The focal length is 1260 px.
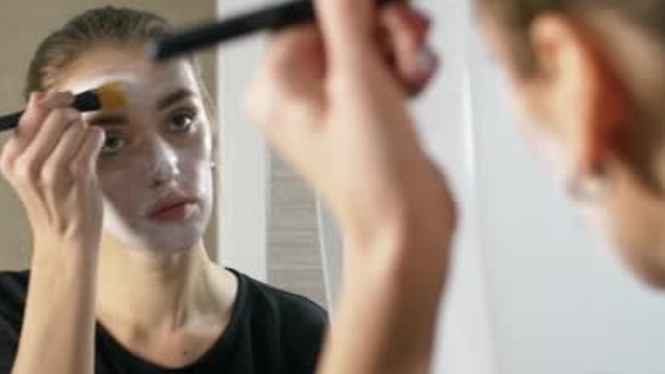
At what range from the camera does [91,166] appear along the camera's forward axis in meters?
0.85

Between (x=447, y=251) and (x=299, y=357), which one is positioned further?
(x=299, y=357)

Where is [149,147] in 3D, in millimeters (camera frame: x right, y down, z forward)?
(-126, -27, 859)

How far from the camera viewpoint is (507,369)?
2.99 ft

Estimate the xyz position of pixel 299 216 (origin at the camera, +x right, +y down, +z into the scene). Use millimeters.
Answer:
(-24, 21, 902)

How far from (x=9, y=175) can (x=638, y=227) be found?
0.49m

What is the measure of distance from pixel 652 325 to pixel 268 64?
0.47 m

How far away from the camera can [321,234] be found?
91cm

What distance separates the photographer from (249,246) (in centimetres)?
88

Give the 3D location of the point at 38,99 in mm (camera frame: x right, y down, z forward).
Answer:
(-202, -60, 856)

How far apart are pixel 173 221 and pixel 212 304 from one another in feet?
0.21

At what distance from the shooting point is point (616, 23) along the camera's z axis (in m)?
0.47

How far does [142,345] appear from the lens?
86cm

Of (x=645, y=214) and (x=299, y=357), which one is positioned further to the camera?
(x=299, y=357)

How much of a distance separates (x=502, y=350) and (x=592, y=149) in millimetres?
453

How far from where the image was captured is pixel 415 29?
1.81ft

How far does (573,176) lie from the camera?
1.64 ft

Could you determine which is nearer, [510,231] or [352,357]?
[352,357]

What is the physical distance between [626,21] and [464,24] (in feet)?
1.57

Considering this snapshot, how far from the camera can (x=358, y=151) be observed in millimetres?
515

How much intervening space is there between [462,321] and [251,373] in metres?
0.16
